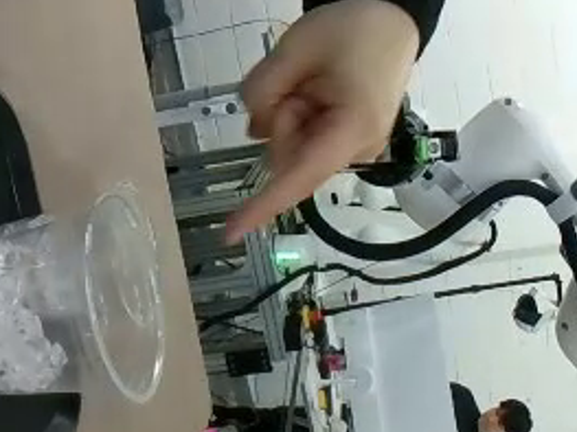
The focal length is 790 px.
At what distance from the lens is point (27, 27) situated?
2.009 ft

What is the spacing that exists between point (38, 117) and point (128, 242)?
297 mm

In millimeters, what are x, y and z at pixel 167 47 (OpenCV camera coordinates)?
(-610, -866, 3942)

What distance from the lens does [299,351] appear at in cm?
266.9

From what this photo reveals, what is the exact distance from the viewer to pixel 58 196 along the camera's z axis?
63.8cm

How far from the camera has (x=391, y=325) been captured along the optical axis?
9.112 ft

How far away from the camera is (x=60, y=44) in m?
0.683

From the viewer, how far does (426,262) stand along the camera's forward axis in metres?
2.593

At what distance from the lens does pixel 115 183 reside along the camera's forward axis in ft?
2.572

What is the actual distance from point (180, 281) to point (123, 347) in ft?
2.079

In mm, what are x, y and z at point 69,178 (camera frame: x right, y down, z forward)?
(-190, -36, 670)

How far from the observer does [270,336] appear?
100.65 inches

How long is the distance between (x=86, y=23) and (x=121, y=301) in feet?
1.562

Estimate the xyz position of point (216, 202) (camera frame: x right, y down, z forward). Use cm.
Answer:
(-22.9, -4.5, 250.2)

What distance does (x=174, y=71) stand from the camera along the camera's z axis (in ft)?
13.115

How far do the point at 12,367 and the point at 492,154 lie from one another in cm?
62.8
